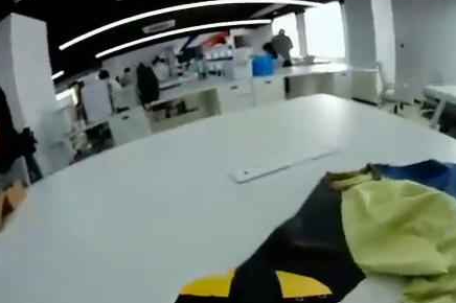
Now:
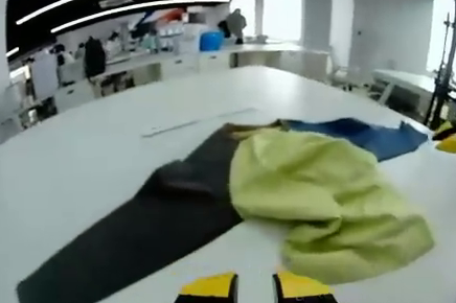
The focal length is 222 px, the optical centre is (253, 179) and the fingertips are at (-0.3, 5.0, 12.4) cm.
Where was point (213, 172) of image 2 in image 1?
[328, 227]
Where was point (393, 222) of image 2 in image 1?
out of view
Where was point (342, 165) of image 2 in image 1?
[441, 216]
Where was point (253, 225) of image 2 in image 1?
[375, 280]
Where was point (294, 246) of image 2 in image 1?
[410, 298]
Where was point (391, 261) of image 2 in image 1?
out of view
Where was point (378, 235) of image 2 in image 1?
out of view
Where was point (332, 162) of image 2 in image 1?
[432, 214]
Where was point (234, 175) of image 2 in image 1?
[348, 230]
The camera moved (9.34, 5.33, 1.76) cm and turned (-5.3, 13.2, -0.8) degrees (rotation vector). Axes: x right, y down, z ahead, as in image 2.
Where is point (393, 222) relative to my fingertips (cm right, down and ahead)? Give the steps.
Same point in image 1: out of view, so can't triangulate
Depth by eye ≈ 20.8 cm
Right of the camera ≈ 15.5 cm
Down from the camera ≈ 4.8 cm
From the fingertips = (right, down, depth) - fingertips = (15.5, 4.8, 20.8) - (-0.3, 5.0, 12.4) = (15.8, -0.2, 8.4) cm
If I closed now, would that point be between the fingertips? no
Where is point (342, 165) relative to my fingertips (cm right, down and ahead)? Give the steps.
Same point in image 1: (441, 216)
Lens distortion: too large to triangulate
Depth by eye ≈ 28.0 cm
Right of the camera ≈ 11.8 cm
Down from the camera ≈ -1.8 cm
From the fingertips = (right, down, depth) - fingertips = (11.8, -1.8, 28.0) - (-0.3, 5.0, 12.4) = (12.1, -6.8, 15.6) cm
If I closed now, would that point be between the fingertips? no
